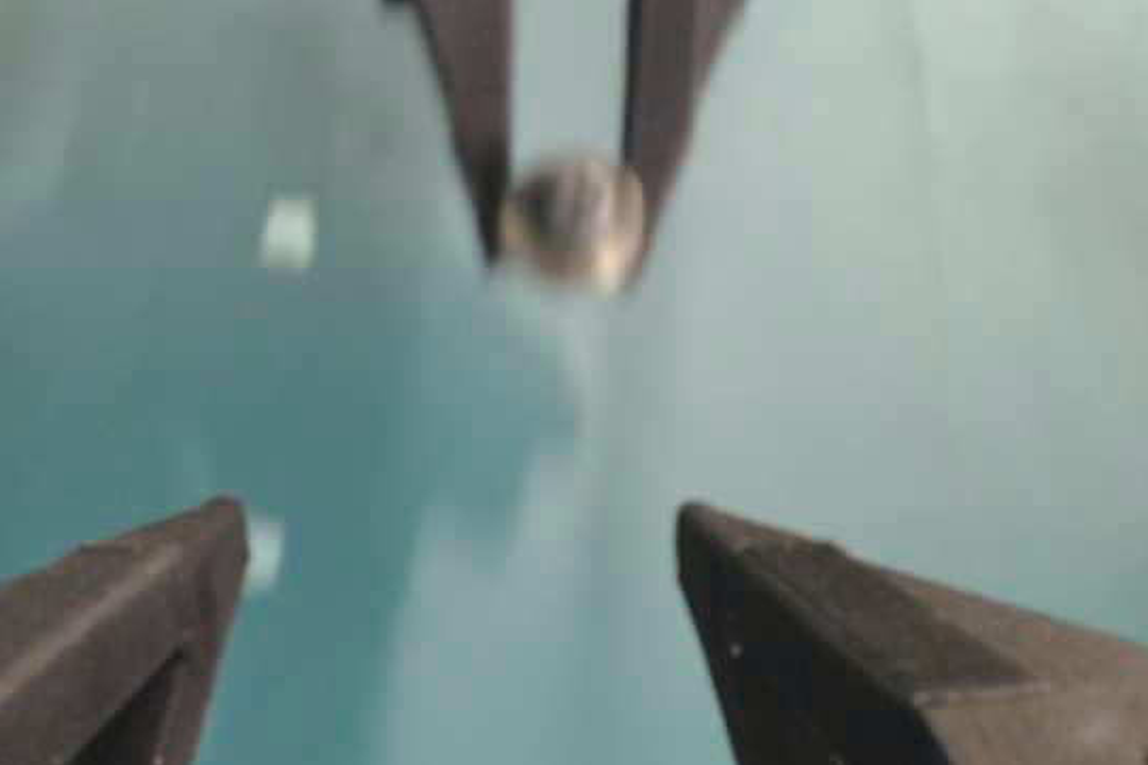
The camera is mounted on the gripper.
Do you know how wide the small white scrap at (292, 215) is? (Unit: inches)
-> 0.5 in.
